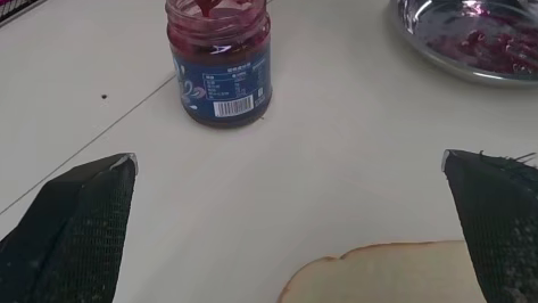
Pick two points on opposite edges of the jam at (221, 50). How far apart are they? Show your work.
True span ≈ 5.2 cm
Edges: (172, 52), (269, 49)
Span in the image = √((269 - 172)² + (52 - 49)²) = 97 px
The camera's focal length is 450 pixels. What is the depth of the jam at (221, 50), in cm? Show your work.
Depth = focal length × true span / span in the image = 450 × 5.2 / 97 = 24.1 cm
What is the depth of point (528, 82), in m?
0.267
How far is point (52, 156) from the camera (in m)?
0.271
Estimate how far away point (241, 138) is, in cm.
27.4
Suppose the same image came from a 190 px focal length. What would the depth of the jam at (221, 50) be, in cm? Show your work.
Depth = focal length × true span / span in the image = 190 × 5.2 / 97 = 10.2 cm
